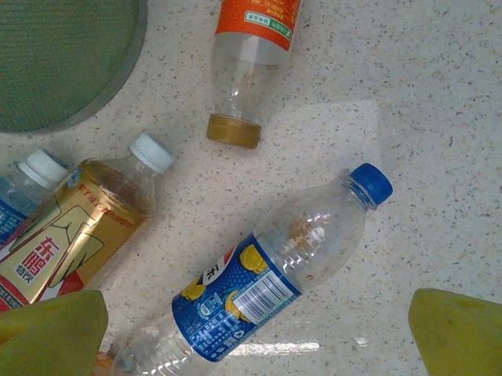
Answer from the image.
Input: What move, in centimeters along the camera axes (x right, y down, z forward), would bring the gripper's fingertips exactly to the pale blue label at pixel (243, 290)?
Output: (-0.7, 2.9, 10.4)
